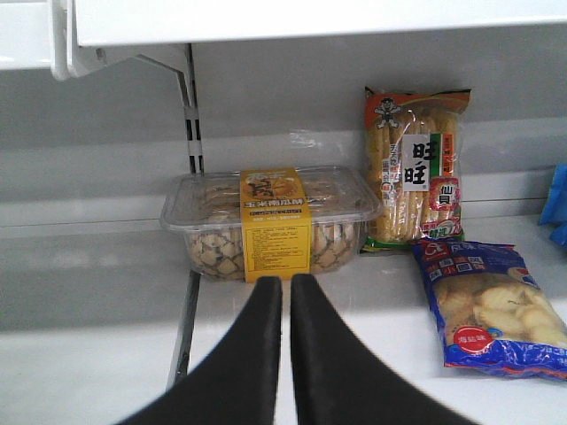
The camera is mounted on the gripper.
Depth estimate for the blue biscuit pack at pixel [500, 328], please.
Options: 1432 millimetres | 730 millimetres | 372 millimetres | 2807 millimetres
372 millimetres
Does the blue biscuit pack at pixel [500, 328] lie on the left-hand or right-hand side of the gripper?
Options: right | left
right
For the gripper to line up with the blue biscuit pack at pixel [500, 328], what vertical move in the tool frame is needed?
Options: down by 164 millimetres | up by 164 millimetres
down by 164 millimetres
